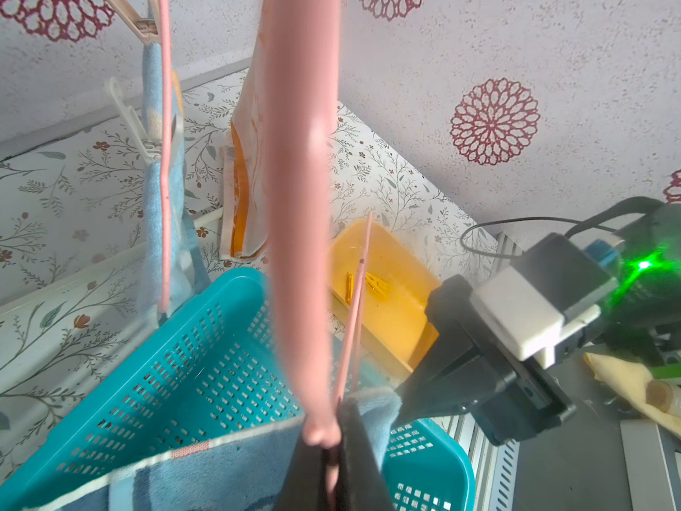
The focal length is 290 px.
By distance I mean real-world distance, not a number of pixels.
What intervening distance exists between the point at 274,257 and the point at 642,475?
0.827m

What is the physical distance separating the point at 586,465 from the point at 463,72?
744 millimetres

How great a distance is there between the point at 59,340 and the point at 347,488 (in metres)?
0.395

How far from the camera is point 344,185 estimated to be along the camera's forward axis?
0.590m

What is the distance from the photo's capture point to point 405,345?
1.569 ft

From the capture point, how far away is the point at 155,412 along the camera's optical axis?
12.39 inches

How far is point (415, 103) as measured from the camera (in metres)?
0.686

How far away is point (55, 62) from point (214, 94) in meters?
0.234

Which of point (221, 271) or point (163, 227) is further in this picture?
point (221, 271)

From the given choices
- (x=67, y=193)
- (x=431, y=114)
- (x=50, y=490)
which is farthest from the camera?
(x=431, y=114)

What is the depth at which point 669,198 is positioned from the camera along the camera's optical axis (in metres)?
0.548

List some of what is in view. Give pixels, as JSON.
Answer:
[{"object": "pink wire hanger", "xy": [304, 221]}]

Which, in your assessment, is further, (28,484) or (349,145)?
(349,145)

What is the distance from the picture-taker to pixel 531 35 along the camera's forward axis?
51.3cm

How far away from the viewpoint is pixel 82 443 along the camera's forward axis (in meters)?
0.232

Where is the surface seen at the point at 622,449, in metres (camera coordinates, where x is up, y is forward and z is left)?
(-0.358, 0.570, -0.557)

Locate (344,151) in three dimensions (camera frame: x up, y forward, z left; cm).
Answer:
(21.9, 64.1, -0.8)

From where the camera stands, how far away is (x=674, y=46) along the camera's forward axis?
44.2 centimetres
